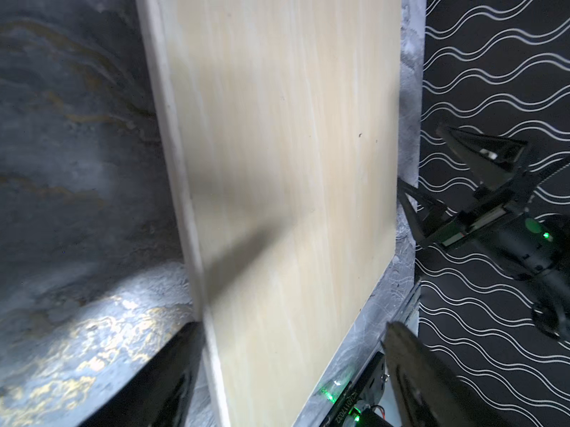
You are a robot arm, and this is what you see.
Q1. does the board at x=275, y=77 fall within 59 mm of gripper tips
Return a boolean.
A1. false

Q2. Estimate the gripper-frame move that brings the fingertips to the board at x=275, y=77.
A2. 12 mm to the left, then 86 mm up, then 75 mm forward

